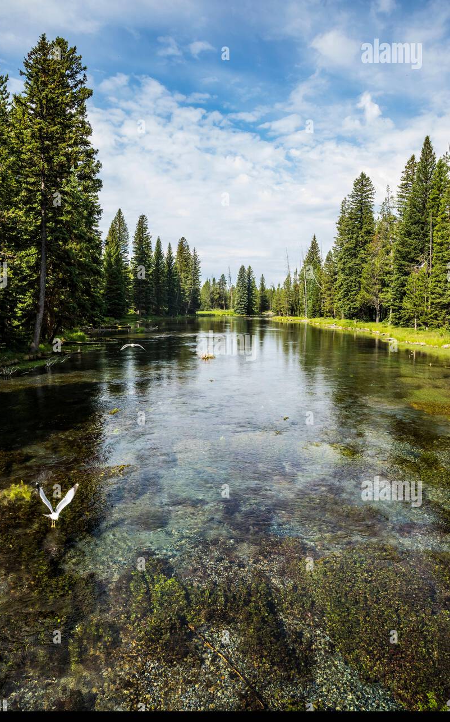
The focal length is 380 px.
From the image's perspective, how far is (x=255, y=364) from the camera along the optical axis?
94.3ft

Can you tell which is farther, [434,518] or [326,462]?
[326,462]

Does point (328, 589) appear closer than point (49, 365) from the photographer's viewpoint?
Yes

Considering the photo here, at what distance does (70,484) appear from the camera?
29.2 ft

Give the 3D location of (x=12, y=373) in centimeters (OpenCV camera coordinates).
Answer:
(-1266, 79, 2288)

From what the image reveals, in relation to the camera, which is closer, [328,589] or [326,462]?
[328,589]

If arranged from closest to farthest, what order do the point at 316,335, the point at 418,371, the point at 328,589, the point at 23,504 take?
the point at 328,589, the point at 23,504, the point at 418,371, the point at 316,335

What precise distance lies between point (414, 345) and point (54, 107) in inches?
1480

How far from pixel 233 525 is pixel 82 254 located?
112 ft

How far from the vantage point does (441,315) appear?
139 ft

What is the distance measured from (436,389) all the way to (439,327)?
28.8m

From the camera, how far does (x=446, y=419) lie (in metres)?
14.2

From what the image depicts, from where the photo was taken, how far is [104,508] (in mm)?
7796

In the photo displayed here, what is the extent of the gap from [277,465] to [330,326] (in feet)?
216

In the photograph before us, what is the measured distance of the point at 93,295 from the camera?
39600mm

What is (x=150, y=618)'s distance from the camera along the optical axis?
4871mm

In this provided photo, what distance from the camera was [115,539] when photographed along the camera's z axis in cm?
664

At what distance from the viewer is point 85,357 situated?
30978mm

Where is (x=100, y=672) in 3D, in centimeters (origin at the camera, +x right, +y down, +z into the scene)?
(-136, 341, 410)

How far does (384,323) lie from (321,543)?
58023mm

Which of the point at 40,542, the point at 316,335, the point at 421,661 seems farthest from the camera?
the point at 316,335

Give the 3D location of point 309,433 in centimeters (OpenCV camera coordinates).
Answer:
(281, 242, 1270)

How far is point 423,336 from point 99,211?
124 ft
